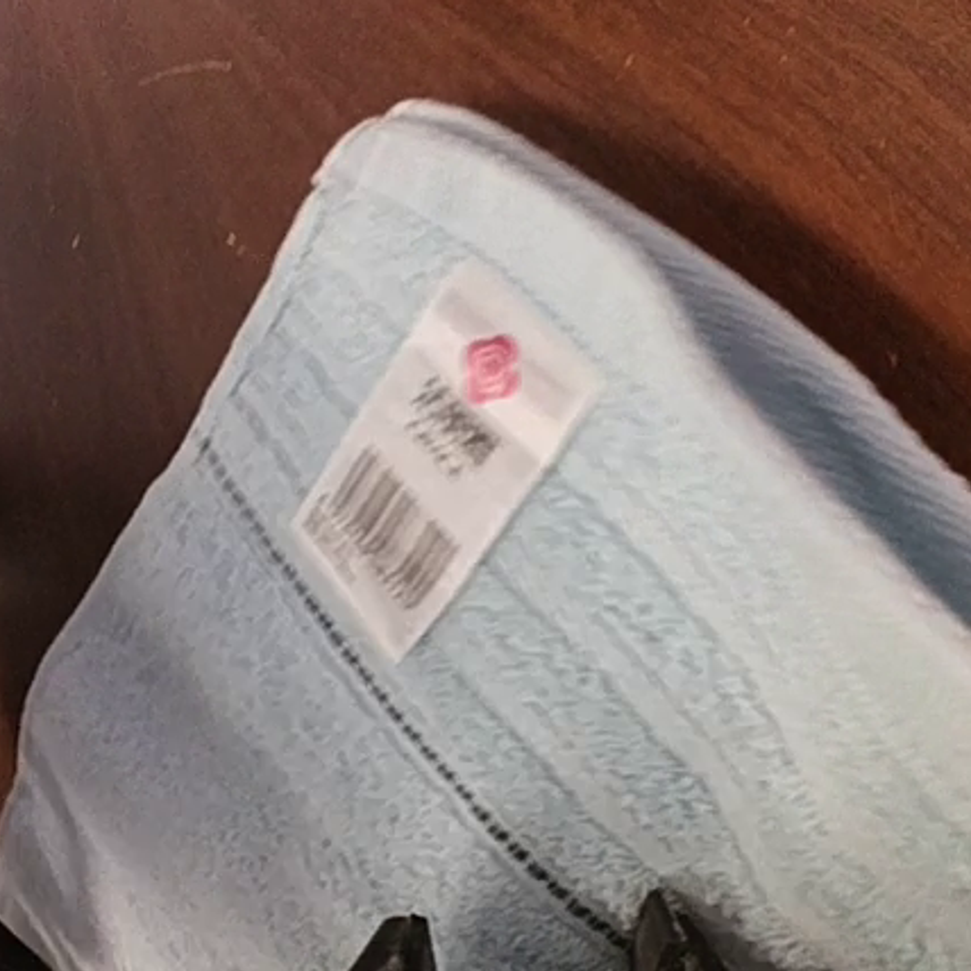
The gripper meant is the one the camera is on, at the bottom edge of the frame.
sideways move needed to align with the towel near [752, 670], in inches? Right by 1.0 inches.
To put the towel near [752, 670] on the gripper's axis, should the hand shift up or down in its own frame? Up.
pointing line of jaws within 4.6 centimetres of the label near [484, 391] No.
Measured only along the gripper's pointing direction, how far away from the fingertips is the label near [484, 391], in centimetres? 4.5 centimetres.
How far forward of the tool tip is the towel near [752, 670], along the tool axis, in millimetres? 11 millimetres.
